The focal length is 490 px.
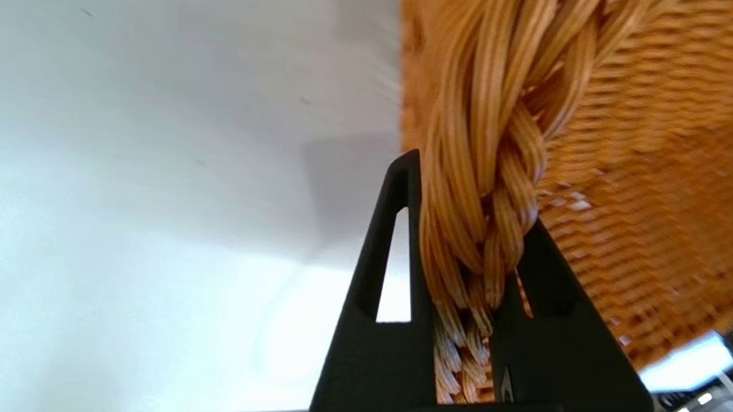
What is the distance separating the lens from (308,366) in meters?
0.323

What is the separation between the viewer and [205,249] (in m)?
0.221

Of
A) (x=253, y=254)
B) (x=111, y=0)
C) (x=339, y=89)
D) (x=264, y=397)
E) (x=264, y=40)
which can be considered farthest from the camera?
(x=264, y=397)

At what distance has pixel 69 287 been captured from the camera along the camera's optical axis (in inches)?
8.29

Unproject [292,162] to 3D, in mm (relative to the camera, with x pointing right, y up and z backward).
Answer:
(-29, 18, -203)

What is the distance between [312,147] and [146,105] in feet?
0.200

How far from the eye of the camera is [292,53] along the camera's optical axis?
16.9cm

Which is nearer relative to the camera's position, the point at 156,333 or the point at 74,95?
the point at 74,95

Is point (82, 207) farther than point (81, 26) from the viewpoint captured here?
Yes

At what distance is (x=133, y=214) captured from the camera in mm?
196

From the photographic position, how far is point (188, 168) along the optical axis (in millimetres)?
189

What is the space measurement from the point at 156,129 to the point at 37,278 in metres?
0.082

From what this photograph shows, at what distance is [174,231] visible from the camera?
20.8 centimetres

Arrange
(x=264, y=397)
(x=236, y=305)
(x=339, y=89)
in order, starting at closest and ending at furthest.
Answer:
(x=339, y=89), (x=236, y=305), (x=264, y=397)

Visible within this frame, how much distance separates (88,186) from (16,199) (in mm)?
21

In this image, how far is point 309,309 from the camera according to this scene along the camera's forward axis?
27.9cm

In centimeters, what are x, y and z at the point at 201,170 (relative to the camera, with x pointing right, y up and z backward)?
(-6.1, 1.4, -19.1)

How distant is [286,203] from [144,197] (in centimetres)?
5.5

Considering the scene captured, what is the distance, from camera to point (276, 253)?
0.238m

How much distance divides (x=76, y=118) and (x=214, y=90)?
0.042 m

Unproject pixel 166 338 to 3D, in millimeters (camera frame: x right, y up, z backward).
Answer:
(-97, -65, -255)

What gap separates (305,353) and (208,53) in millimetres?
205

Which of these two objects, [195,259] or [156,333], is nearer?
[195,259]
